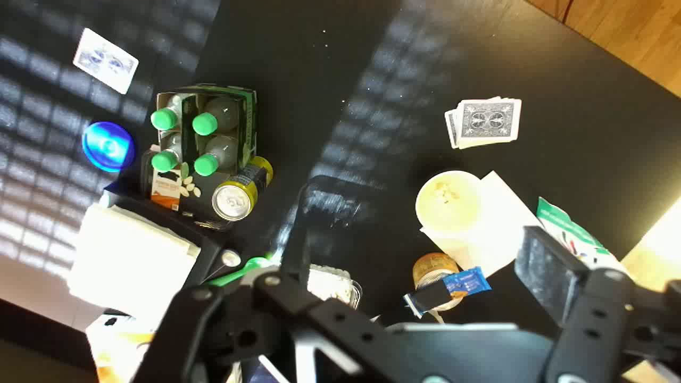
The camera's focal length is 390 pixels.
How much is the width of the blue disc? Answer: 9.3 cm
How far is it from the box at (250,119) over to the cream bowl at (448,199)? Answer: 35.5 cm
